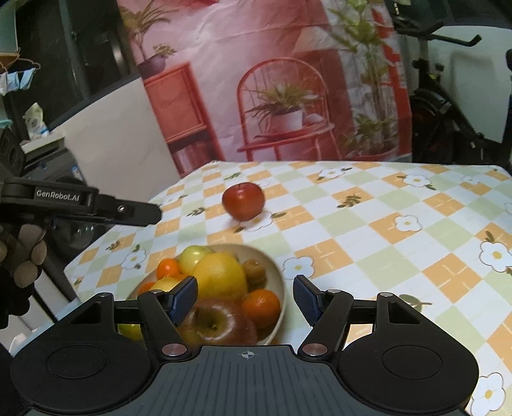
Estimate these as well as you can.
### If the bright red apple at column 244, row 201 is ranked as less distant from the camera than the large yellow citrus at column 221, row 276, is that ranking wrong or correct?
wrong

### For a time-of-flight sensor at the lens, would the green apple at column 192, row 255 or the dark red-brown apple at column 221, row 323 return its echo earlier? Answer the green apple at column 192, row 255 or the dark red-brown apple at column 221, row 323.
the dark red-brown apple

